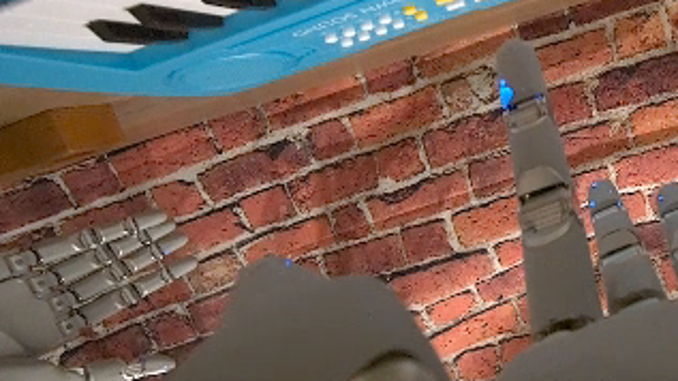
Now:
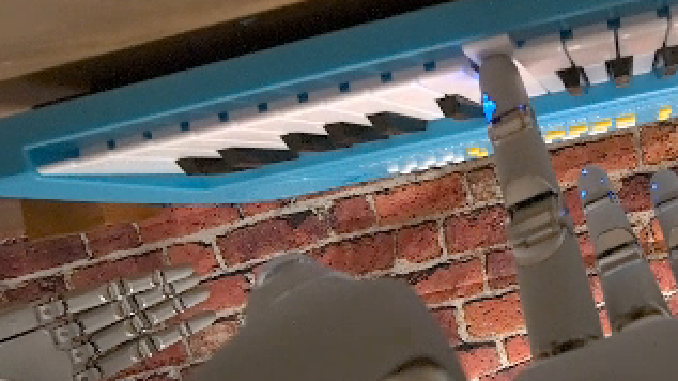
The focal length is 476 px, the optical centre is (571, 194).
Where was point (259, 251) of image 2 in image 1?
[243, 184]
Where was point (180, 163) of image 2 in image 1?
[92, 28]
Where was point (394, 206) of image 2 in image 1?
[371, 127]
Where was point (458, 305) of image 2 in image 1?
[447, 217]
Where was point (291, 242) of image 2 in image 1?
[274, 173]
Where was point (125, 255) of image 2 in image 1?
[109, 202]
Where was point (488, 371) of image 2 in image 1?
[483, 277]
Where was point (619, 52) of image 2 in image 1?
out of view
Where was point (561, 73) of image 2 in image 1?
out of view
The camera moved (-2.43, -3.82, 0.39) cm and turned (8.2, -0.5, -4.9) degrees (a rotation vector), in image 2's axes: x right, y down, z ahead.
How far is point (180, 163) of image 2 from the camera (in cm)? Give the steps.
Same point in image 1: (92, 28)
Lens distortion: small, but non-square pixels can throw off triangulation
Estimated depth ≈ 19.9 cm
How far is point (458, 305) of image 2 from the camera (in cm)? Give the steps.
Same point in image 1: (447, 217)
Lens distortion: small, but non-square pixels can throw off triangulation
Estimated depth ≈ 80.6 cm
